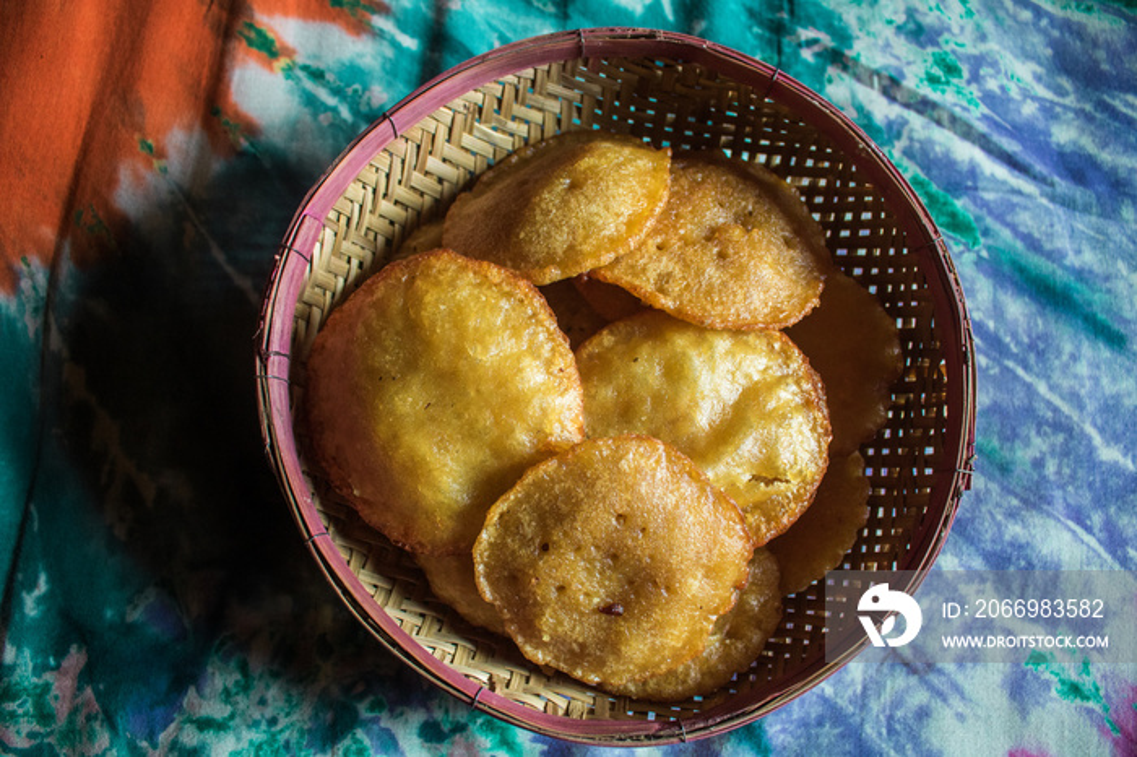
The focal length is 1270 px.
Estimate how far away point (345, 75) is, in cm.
54.6
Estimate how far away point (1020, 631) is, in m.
0.54
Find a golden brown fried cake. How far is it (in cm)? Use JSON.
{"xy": [437, 397], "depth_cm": 45.4}
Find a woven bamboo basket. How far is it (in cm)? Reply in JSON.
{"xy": [661, 117], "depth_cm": 52.2}
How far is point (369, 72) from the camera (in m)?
0.55
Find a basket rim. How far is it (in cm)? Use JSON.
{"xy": [484, 75], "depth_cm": 48.0}
